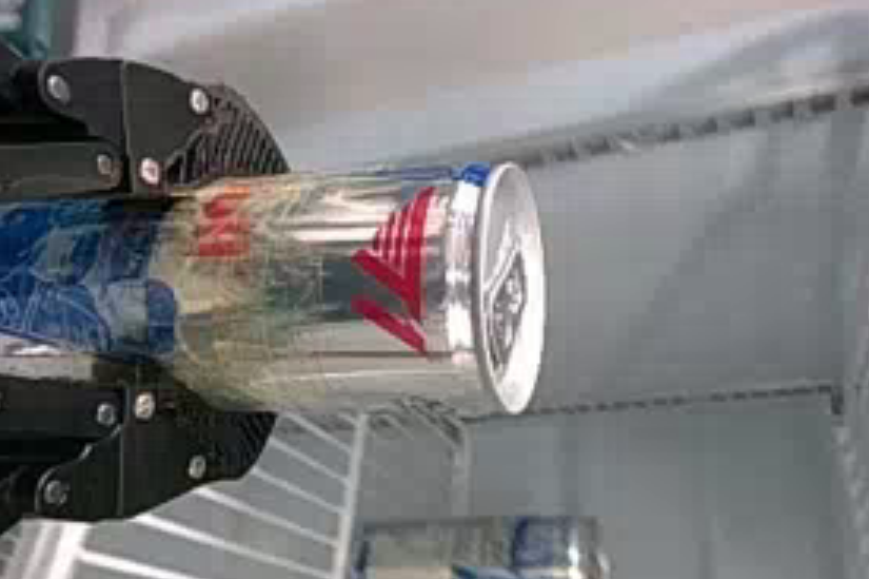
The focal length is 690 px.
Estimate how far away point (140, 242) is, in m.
0.140
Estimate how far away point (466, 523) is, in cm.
36.4
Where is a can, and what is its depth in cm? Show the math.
Pixel: (469, 567)
Endpoints: (352, 571), (608, 571)
Apparent size = 608 - 352 = 256 px
Actual size ≈ 13.4 cm
Depth = focal length × actual size / apparent size = 690 × 13.4 / 256 = 36.1 cm
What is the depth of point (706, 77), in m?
0.249
